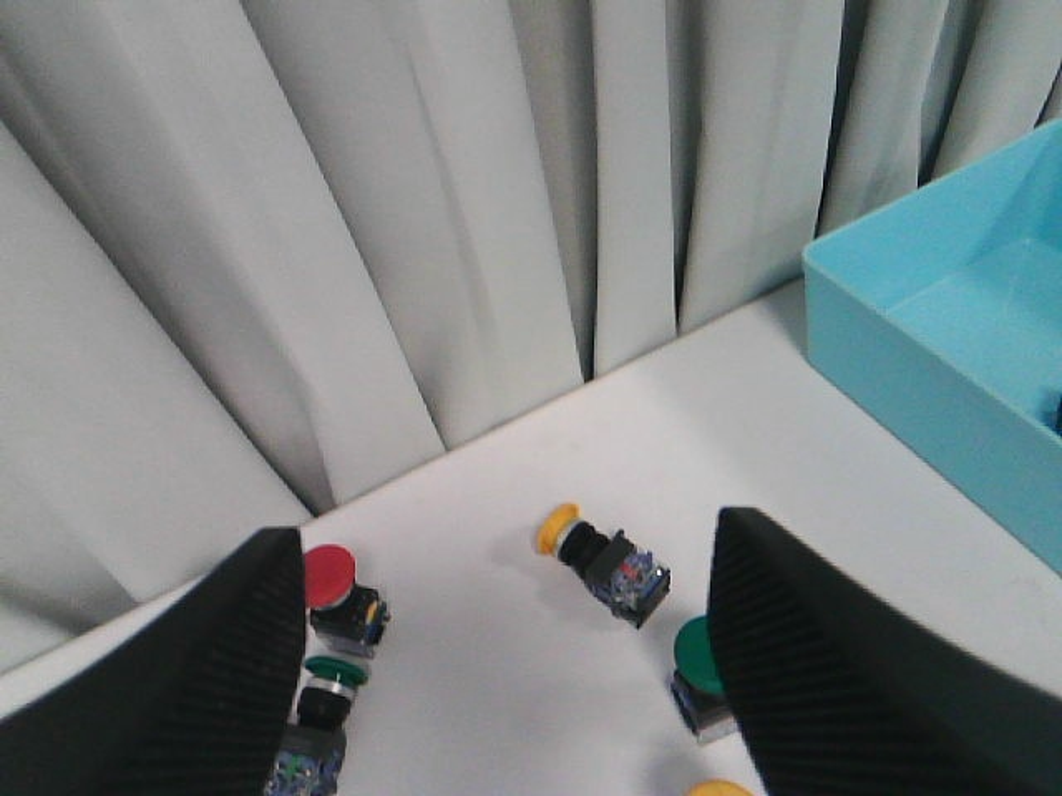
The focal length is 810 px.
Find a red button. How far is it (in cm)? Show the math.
Pixel: (329, 563)
Edge pixels: (328, 546), (331, 604)
Span in the image = sqrt((331 - 328)^2 + (604 - 546)^2) = 58 px
Actual span ≈ 3.3 cm
Distance = focal length * actual span / span in the image = 810 * 3.3 / 58 = 46.1 cm
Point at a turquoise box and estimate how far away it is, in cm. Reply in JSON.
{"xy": [935, 294], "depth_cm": 61.8}
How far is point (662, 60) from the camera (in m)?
0.443
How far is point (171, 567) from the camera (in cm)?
54.9
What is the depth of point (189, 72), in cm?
33.2
